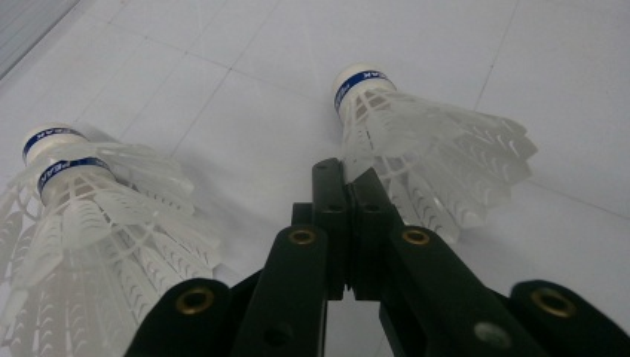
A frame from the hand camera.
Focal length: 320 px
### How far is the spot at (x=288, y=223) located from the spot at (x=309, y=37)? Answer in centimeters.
10.2 cm.

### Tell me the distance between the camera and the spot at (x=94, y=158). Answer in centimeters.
12.5 cm.

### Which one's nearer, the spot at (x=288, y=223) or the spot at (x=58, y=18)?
The spot at (x=288, y=223).

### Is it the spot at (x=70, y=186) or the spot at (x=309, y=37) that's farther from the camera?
The spot at (x=309, y=37).

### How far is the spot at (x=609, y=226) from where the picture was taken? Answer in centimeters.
12.4 cm.

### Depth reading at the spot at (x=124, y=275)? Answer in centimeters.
13.4 cm.

